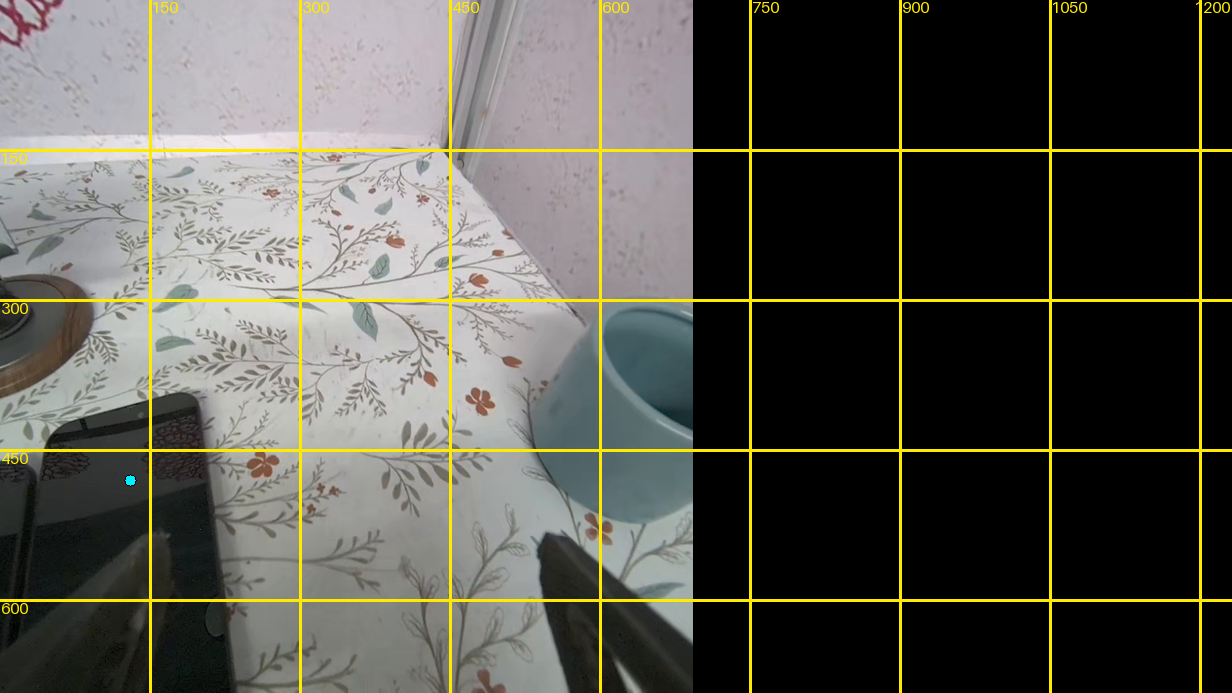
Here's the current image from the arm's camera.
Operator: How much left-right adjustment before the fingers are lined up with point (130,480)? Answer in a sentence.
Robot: Lining my fingers up with point (130,480) takes a sideways move of 10.4 cm left.
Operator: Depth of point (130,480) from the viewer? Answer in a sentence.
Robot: Point (130,480) lies at roughly 18.2 cm from the camera.
